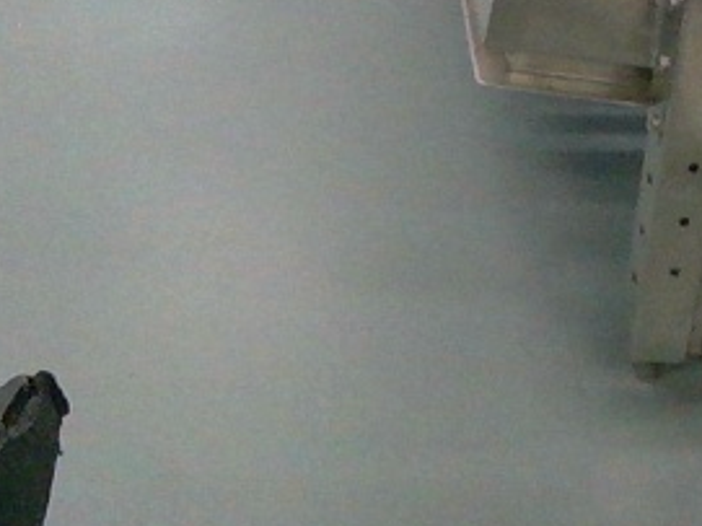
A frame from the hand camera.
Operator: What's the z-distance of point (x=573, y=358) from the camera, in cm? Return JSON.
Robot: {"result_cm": 94.2}
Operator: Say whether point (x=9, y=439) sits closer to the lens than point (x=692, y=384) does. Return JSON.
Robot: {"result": true}
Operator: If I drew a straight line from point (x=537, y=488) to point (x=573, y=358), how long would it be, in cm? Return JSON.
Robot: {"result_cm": 15.9}
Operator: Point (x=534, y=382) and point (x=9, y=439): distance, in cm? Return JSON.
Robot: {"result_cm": 84.9}
